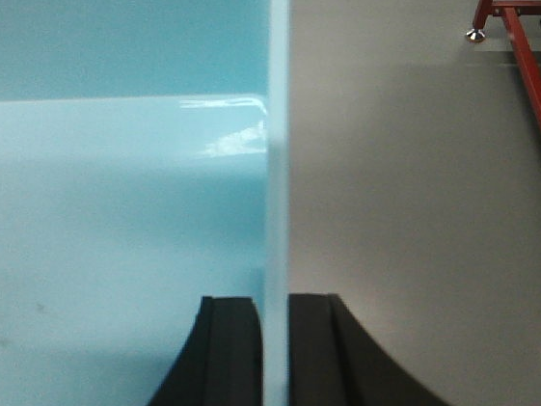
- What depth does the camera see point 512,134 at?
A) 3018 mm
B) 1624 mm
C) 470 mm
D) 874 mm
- B
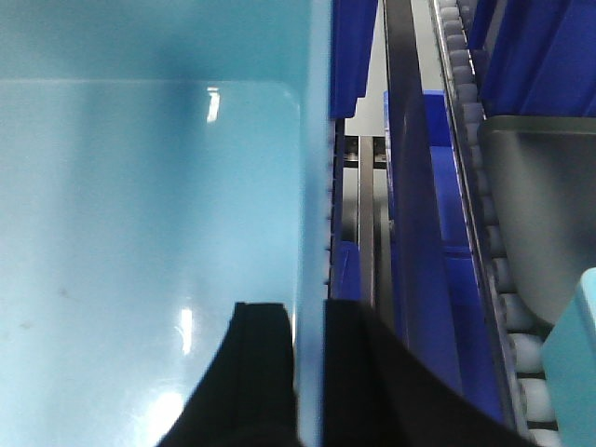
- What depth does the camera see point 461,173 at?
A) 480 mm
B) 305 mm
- A
